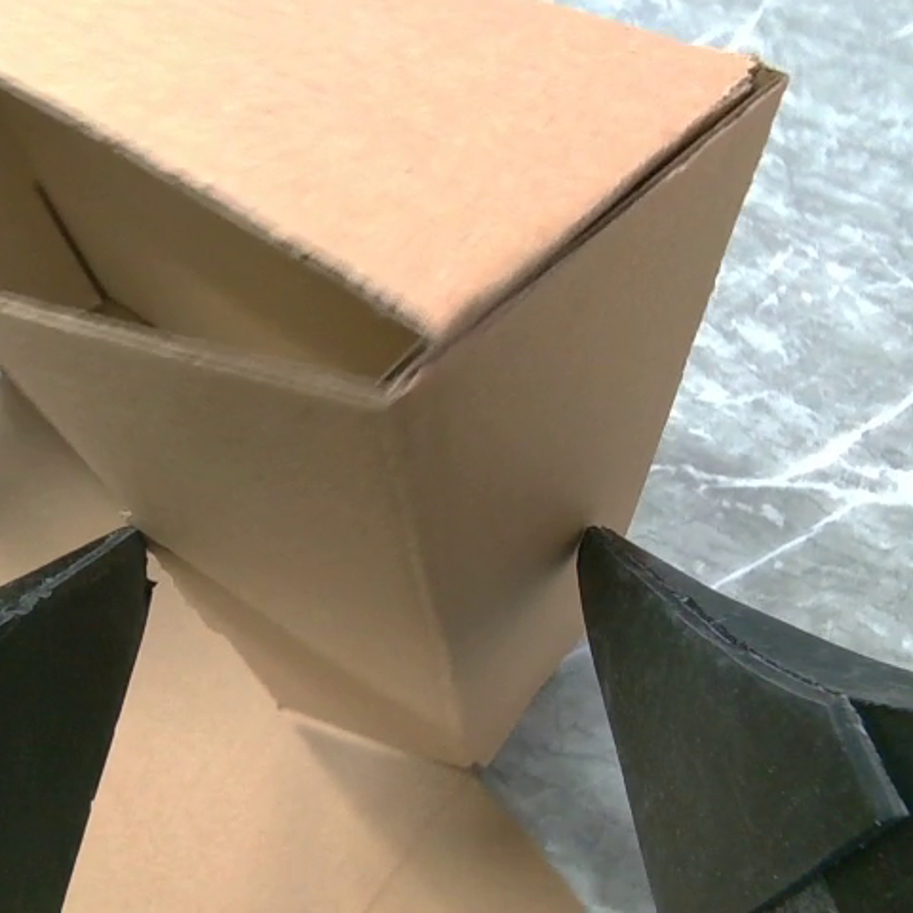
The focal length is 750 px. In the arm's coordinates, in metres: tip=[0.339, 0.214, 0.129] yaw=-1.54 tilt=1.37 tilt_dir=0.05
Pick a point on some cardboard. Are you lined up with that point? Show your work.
Cardboard: at (234, 807)
Spot straight below the gripper: (359, 545)
Error right in the image ≈ -0.055 m
Error up in the image ≈ -0.041 m
Image right, in the arm's axes = (cos(yaw), sin(yaw)) = (cos(-1.54), sin(-1.54)) = (0.031, -1.000)
Image up, in the arm's axes = (-sin(yaw), cos(yaw)) = (1.000, 0.031)
Move = error right × image right + error up × image up = -0.055 × (0.031, -1.000) + (-0.041) × (1.000, 0.031) = (-0.043, 0.054) m
Target = tip + move = (0.339, 0.214) + (-0.043, 0.054) = (0.296, 0.268) m
Distance to move = √((-0.043)² + 0.054²) = 0.069 m
Lined up (within 0.02 m)? 0.069 ≥ 0.02, so no
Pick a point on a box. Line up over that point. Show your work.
Box: at (421, 274)
Spot straight below the gripper: (359, 545)
Error right in the image ≈ 0.019 m
Error up in the image ≈ -0.005 m, ignoring height (the point only appears above the landing spot because of the viewpoint)
Image right, in the arm's axes = (cos(yaw), sin(yaw)) = (cos(-1.54), sin(-1.54)) = (0.031, -1.000)
Image up, in the arm's axes = (-sin(yaw), cos(yaw)) = (1.000, 0.031)
Move = error right × image right + error up × image up = 0.019 × (0.031, -1.000) + (-0.005) × (1.000, 0.031) = (-0.004, -0.019) m
Target = tip + move = (0.339, 0.214) + (-0.004, -0.019) = (0.335, 0.195) m
Distance to move = √((-0.004)² + (-0.019)²) = 0.019 m
Lined up before the move (within 0.02 m)? 0.019 < 0.02, so yes
